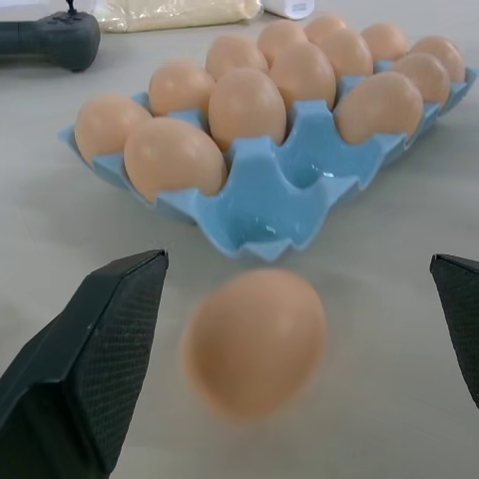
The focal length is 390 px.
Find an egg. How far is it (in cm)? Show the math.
Pixel: (251, 344)
Opposite edges: (200, 392), (315, 289)
Size in pixels = sqrt((315 - 200)**2 + (392 - 289)**2) = 154 px
Actual size ~ 4.3 cm
Depth = focal length * actual size / size in pixels = 390 * 4.3 / 154 = 10.9 cm
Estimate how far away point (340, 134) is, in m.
0.20
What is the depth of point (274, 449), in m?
0.11
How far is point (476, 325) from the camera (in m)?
0.08
